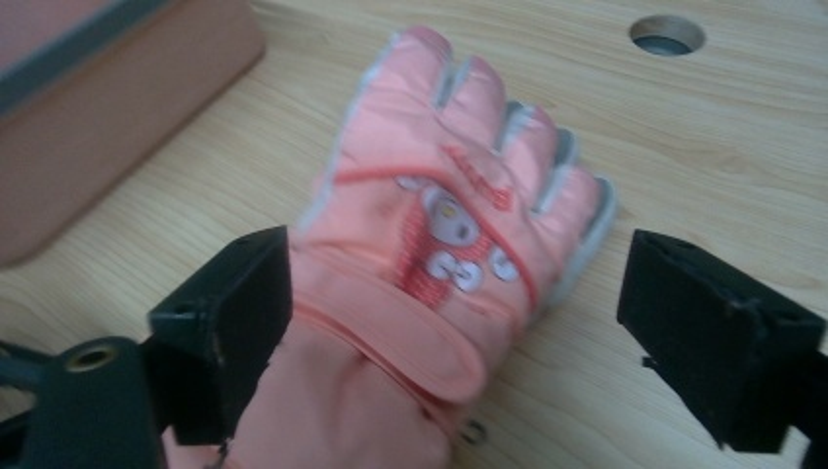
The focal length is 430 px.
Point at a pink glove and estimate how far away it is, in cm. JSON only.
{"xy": [450, 233], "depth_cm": 14.3}
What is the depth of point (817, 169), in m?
0.227
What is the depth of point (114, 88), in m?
0.252
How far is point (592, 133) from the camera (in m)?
0.259
